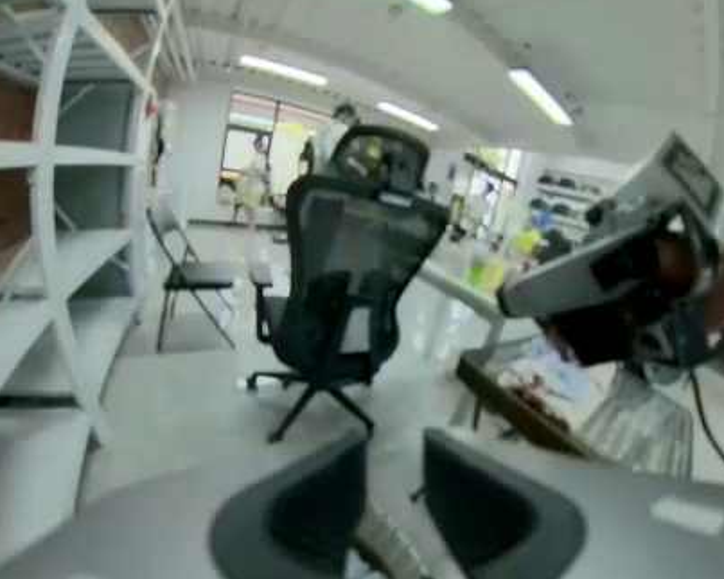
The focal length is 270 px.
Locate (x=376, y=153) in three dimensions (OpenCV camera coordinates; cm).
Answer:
(3.4, -36.9, 69.3)

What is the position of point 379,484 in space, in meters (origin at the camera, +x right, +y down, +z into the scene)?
(0.055, 0.749, 0.900)

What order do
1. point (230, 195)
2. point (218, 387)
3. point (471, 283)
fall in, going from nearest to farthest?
point (471, 283) < point (218, 387) < point (230, 195)

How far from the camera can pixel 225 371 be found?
133.4cm

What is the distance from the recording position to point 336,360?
2.887ft

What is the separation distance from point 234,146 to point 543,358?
5.707m

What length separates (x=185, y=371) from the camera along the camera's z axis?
1.262 meters

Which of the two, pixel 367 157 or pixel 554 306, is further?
pixel 367 157

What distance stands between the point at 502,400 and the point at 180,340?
1.701 metres

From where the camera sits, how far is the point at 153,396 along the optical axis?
1049mm

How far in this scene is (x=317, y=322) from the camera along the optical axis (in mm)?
907

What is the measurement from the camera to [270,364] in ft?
4.816

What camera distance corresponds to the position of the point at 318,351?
881 mm

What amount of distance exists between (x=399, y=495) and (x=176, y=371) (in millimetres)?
1214

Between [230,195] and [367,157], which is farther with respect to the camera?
[230,195]

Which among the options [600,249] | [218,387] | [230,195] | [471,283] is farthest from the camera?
[230,195]

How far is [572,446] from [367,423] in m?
0.859

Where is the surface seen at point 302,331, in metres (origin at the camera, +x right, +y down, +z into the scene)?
(-0.196, 0.138, 0.882)

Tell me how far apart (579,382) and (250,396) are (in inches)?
50.59

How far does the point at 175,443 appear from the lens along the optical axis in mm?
870

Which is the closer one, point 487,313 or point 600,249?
point 600,249

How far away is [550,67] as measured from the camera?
1.993 meters
